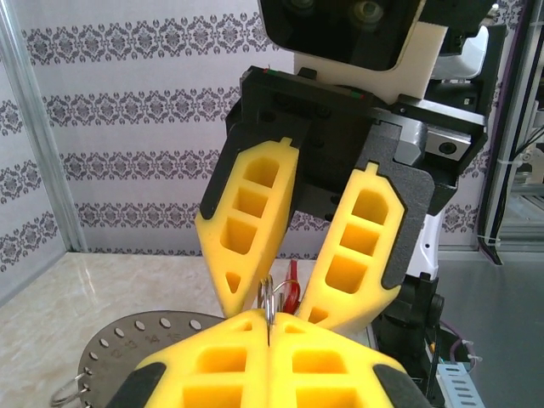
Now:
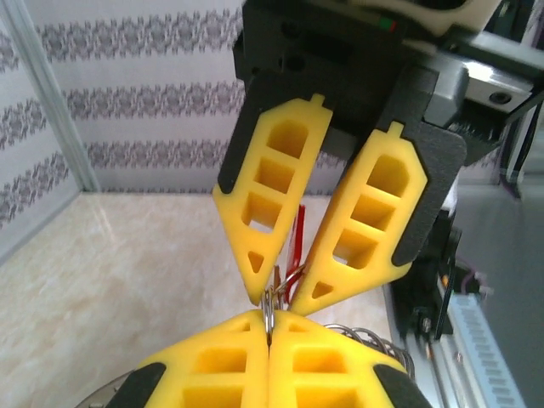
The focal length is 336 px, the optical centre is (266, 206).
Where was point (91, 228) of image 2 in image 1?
[74, 289]
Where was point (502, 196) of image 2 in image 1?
[483, 260]
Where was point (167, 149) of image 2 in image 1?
[157, 211]
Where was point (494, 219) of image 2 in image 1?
[476, 283]
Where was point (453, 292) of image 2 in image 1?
[442, 359]
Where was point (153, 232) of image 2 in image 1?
[138, 294]
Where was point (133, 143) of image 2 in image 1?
[125, 204]
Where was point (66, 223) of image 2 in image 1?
[49, 284]
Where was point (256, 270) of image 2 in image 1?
moved
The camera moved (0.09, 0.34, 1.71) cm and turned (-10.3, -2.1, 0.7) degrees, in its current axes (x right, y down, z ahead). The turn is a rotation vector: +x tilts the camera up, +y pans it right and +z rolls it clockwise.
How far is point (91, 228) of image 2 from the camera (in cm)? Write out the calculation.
Same point in image 1: (74, 289)
Lens distortion: small
With the camera's turn undone = (74, 289) rotated by (10.3, 2.1, -0.7) degrees = (96, 228)
Shift in x = 96 - 91 = 5 px, too small to triangulate
Depth by eye: about 71.9 cm
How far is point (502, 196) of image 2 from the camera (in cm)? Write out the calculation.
Same point in image 1: (483, 260)
Lens distortion: small
With the camera's turn undone = (483, 260) rotated by (10.3, 2.1, -0.7) degrees = (498, 197)
Shift in x = 498 - 502 = -4 px, too small to triangulate
Depth by eye: about 68.6 cm
